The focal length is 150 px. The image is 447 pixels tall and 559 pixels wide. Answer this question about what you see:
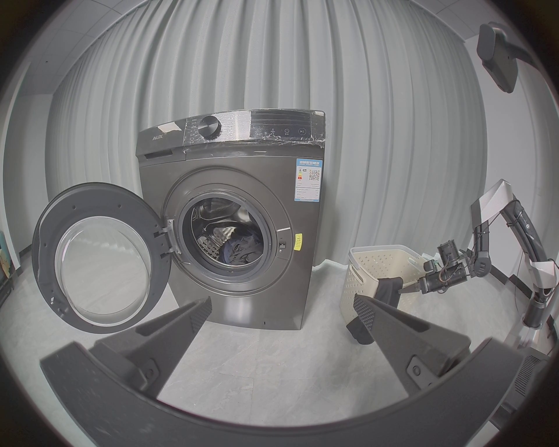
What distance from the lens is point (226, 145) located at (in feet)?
1.14

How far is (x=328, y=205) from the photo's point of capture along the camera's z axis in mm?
947

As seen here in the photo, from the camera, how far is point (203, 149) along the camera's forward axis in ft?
1.16

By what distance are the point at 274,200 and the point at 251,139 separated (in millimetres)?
167

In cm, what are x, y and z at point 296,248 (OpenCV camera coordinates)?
(5.1, 7.9, 44.7)

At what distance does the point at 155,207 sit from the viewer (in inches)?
16.83

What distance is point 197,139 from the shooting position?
34.1 centimetres

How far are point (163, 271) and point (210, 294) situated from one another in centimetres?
20.6

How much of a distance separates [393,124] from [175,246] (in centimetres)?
136.6

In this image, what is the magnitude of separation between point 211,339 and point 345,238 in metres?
1.02

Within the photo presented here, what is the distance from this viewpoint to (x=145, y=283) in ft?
1.21

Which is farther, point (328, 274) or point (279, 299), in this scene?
point (328, 274)

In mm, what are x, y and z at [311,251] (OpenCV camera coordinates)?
(97, 87, 449)

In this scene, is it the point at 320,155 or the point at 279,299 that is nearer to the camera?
the point at 320,155

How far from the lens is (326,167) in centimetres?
85.8

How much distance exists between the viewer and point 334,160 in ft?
2.82

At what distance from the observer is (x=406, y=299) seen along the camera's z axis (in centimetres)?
49.8

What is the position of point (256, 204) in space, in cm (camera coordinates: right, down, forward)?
(-6.4, -5.1, 41.7)

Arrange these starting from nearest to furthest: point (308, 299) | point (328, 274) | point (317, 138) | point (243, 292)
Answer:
point (317, 138)
point (243, 292)
point (308, 299)
point (328, 274)

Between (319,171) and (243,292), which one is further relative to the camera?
(243,292)

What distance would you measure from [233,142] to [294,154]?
15.8cm

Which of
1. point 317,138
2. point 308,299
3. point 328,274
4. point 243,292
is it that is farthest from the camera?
point 328,274

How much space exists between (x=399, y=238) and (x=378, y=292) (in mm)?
919
